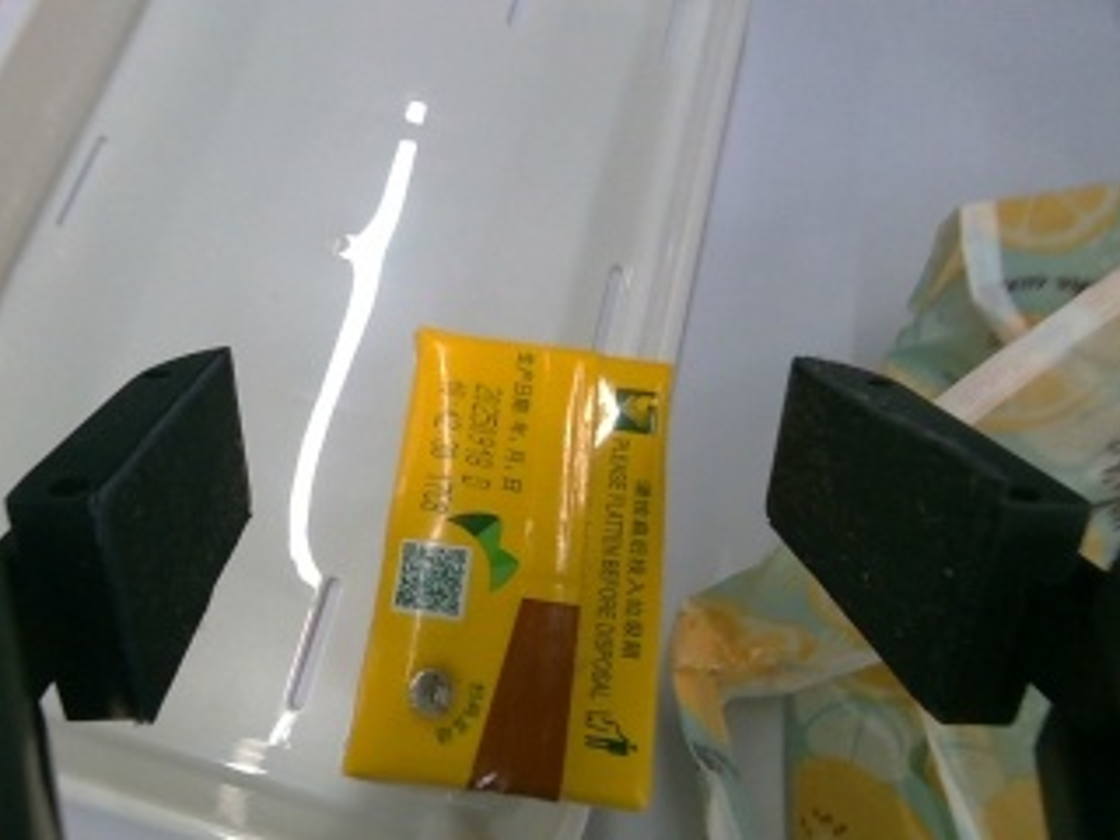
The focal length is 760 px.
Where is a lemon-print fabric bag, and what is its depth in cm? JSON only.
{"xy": [1048, 264], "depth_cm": 15.6}
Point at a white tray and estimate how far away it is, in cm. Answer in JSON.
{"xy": [243, 211], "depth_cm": 24.3}
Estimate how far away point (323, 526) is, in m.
0.213
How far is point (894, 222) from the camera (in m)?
0.246
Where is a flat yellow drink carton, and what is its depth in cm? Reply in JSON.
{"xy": [512, 593], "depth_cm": 10.2}
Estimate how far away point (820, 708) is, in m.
0.184
